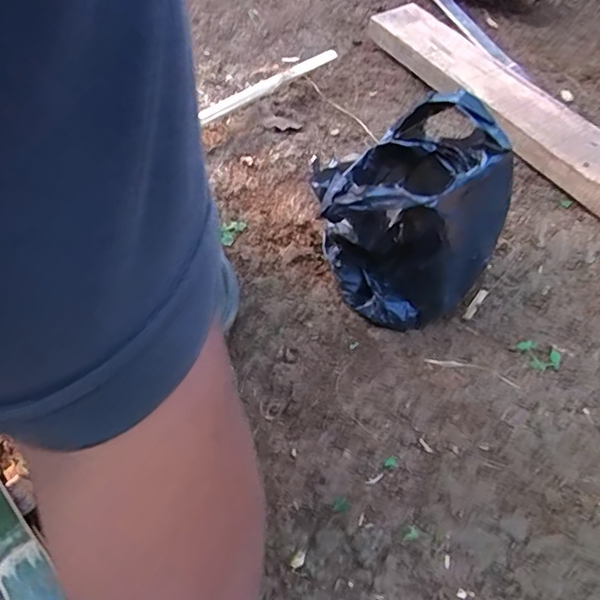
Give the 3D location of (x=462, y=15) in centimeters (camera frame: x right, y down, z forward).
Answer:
(26.3, -46.0, 81.8)

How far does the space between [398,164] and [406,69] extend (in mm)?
316

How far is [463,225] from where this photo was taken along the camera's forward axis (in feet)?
1.400

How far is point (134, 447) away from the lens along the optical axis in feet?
0.658

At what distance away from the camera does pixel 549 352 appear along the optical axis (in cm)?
47.8

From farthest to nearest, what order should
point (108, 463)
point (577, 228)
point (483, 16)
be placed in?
point (483, 16)
point (577, 228)
point (108, 463)

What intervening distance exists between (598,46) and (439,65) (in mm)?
293

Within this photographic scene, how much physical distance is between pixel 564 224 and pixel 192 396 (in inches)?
20.49

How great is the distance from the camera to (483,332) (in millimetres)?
493

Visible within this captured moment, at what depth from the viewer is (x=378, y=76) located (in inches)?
29.56

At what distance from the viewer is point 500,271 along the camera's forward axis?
529 mm

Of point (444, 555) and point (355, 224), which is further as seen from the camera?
point (355, 224)

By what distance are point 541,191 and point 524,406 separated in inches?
11.35

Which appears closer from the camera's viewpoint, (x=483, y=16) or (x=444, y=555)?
(x=444, y=555)

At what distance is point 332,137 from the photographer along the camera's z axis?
65.5cm

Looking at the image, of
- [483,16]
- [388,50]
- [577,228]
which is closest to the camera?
[577,228]

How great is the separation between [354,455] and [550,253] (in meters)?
0.309

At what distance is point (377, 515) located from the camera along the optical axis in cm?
38.9

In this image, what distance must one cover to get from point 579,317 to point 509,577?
259 mm

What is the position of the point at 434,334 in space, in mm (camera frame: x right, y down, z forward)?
(131, 34, 494)

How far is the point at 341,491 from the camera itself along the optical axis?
0.403m

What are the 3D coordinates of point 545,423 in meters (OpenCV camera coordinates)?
(0.209, 0.106, 0.435)
